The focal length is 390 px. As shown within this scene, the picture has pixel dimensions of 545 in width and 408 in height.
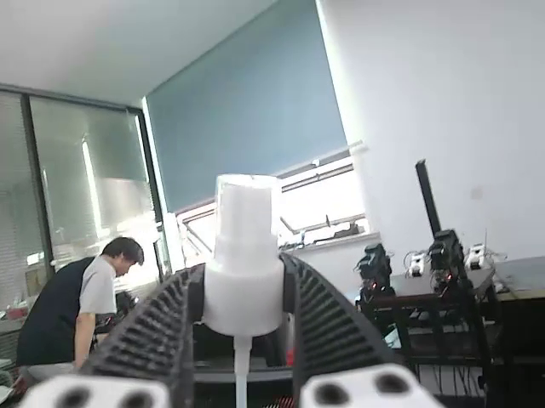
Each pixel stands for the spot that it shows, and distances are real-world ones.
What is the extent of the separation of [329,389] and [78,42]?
2.860m

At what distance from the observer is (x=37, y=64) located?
2564 mm

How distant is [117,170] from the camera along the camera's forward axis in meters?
3.117

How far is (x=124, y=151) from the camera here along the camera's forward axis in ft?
10.534

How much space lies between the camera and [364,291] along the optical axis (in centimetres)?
125.4

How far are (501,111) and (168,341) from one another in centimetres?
189.3

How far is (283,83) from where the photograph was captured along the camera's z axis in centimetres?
239.9

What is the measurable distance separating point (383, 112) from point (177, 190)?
5.781ft

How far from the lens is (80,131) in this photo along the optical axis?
118.73 inches

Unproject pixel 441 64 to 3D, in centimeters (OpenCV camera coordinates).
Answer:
(80.8, -62.7, 179.3)

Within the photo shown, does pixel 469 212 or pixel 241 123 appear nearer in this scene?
pixel 469 212

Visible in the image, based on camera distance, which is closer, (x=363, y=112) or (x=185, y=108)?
(x=363, y=112)

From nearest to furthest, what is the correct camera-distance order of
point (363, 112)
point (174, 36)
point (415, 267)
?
point (415, 267) → point (363, 112) → point (174, 36)

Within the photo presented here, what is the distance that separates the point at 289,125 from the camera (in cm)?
237.8

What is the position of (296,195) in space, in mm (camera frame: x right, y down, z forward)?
(187, -22, 2402)

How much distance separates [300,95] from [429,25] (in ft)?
2.555

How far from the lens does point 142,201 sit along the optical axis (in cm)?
317.9

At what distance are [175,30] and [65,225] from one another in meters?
1.555

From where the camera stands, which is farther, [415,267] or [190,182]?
[190,182]

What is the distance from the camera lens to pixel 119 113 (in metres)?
3.283

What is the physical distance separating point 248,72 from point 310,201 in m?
0.977

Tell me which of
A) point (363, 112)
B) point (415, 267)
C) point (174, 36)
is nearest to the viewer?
point (415, 267)

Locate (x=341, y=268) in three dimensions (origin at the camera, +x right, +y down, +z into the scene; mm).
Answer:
(425, 390, 2185)
